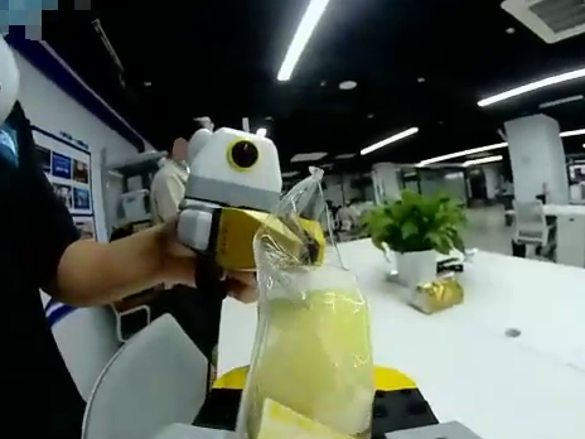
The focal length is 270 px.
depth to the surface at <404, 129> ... 185.0 in
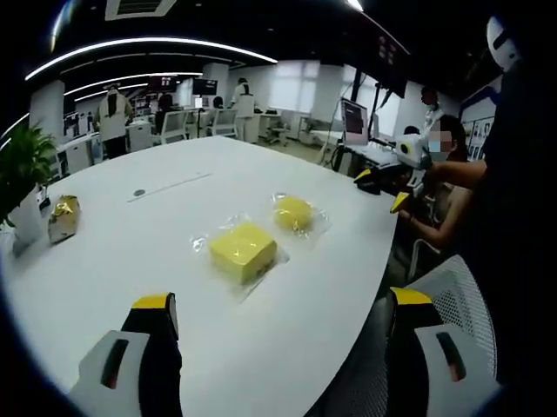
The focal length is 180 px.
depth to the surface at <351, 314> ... 9.0 in
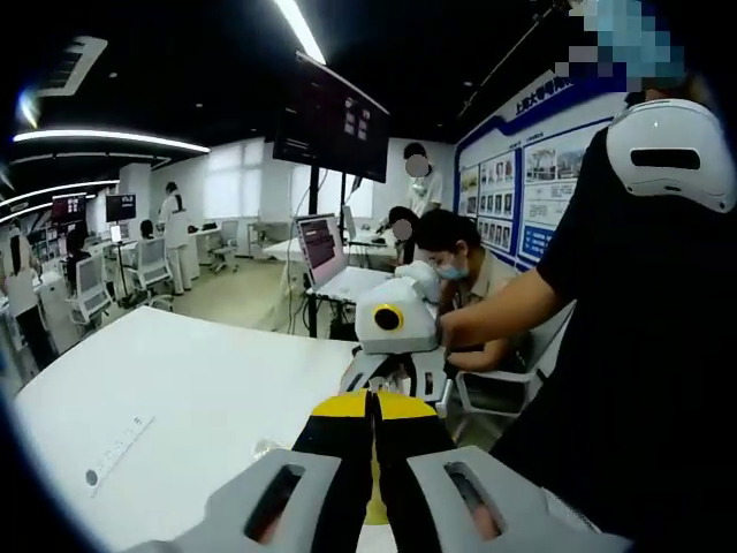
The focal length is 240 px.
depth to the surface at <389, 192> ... 175.9 in
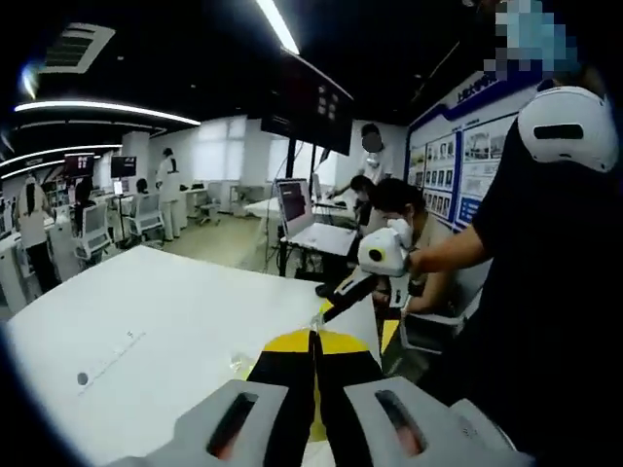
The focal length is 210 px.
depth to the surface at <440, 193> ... 93.7 in
